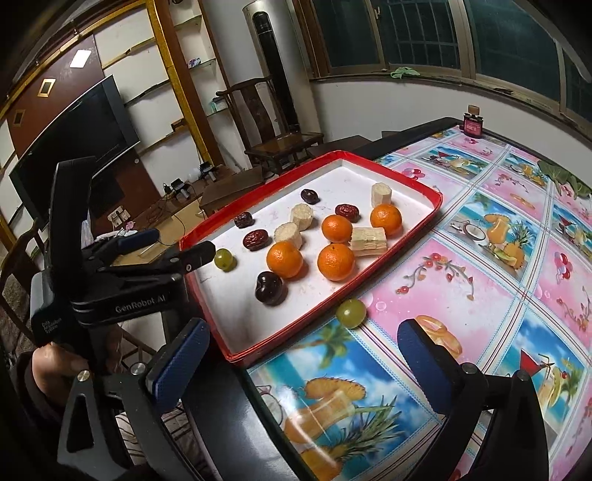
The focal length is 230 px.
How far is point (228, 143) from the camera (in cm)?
179.4
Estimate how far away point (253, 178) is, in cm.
114.6
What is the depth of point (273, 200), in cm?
34.1
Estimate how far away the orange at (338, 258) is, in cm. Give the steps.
True size ~ 3.5 cm
Edge pixels: (323, 274), (349, 248)
Size in the image = sqrt((349 - 323)**2 + (274 - 248)**2) = 37 px
Depth = focal length * true size / size in the image = 230 * 3.5 / 37 = 21.8 cm
